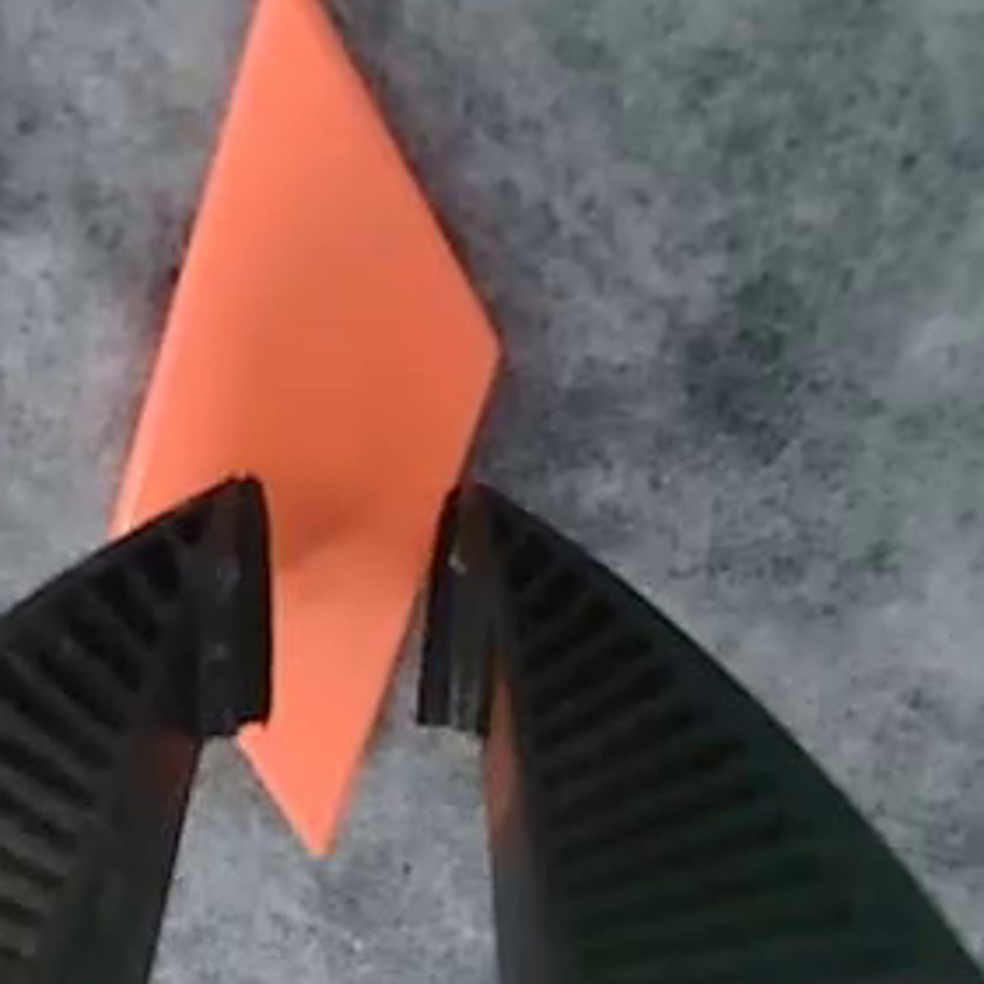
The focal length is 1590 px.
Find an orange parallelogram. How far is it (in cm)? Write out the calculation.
Position in the image: (306, 327)
Edges: (156, 362), (469, 450)
Apparent span = sqrt((469 - 156)^2 + (450 - 362)^2) = 325 px
Actual span: about 2.6 cm
Distance from the camera = focal length * actual span / apparent span = 1590 * 2.6 / 325 = 12.7 cm
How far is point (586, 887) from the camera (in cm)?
8.5
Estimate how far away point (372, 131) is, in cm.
12.1
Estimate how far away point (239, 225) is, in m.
0.124
